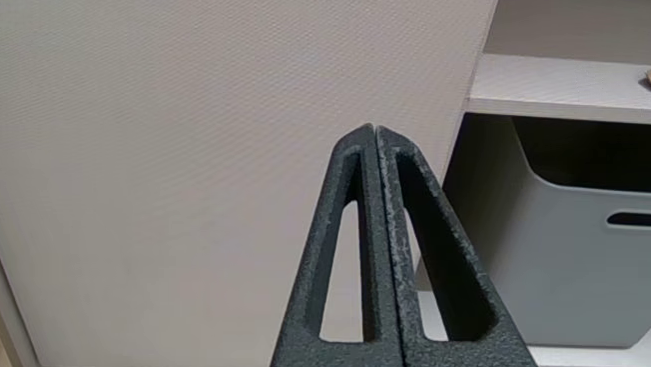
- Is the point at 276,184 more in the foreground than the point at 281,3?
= no
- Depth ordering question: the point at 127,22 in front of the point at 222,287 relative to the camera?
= yes
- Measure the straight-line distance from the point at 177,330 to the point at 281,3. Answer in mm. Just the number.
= 421
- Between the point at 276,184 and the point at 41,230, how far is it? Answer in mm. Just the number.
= 225
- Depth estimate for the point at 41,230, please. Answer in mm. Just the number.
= 600
